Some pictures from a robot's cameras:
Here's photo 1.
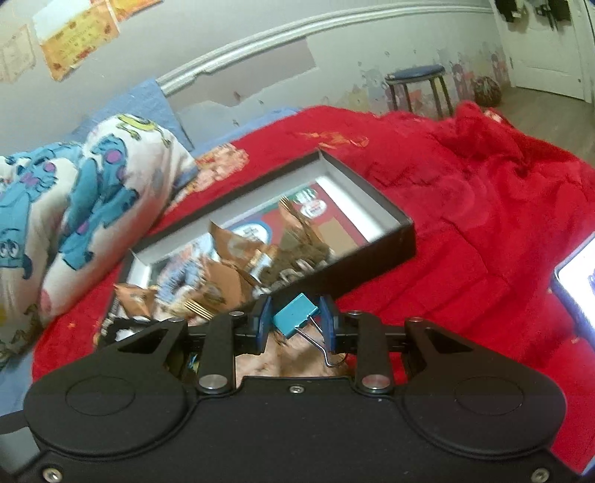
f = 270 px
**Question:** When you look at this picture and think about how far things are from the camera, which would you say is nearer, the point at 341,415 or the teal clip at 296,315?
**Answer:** The point at 341,415

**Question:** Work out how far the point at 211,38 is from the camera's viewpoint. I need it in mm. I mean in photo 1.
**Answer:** 986 mm

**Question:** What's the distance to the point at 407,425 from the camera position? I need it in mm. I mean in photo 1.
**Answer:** 41 mm

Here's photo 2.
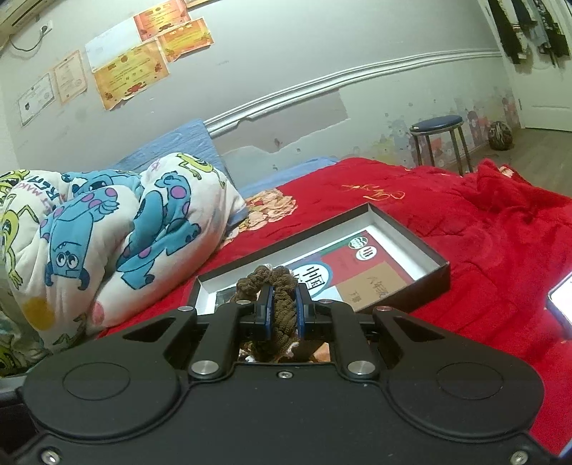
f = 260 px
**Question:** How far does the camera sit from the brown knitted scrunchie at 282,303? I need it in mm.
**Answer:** 131 mm

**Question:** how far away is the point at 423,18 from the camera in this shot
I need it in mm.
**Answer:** 1302 mm

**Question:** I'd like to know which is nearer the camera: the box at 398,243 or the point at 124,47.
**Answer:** The box at 398,243

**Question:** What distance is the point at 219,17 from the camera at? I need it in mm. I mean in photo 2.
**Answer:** 1059 mm

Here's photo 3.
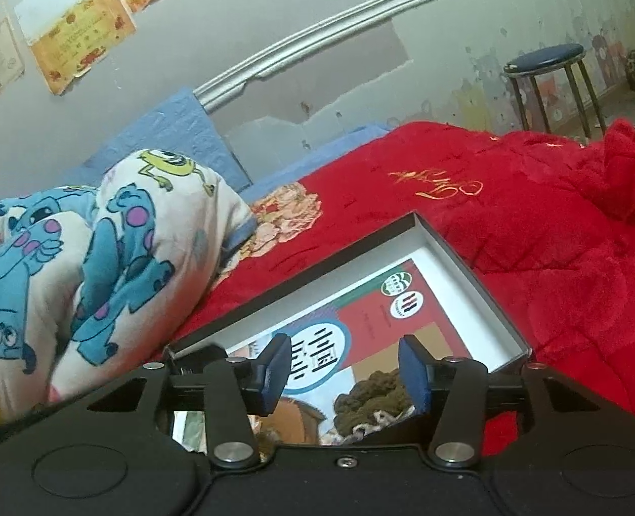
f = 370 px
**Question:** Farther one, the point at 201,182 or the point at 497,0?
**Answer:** The point at 497,0

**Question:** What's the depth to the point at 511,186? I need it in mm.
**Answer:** 365 mm

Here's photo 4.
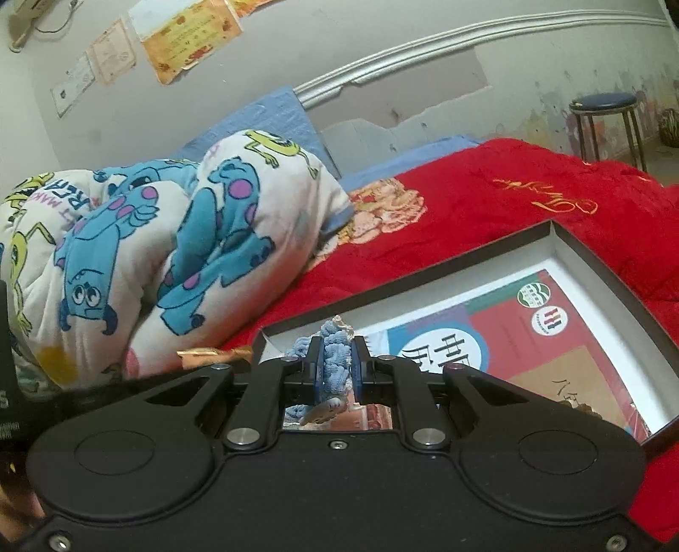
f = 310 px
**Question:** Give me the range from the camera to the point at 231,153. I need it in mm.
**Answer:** 476 mm

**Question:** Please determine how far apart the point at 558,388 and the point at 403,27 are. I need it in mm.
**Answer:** 1260 mm

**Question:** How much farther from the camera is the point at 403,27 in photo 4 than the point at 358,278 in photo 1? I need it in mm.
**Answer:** 731 mm

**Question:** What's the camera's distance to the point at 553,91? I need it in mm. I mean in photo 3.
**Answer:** 1324 mm

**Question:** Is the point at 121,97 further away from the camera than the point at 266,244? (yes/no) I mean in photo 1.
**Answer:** Yes

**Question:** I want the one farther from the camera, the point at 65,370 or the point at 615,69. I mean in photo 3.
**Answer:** The point at 615,69

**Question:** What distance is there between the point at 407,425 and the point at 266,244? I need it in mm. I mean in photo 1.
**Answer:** 265 mm

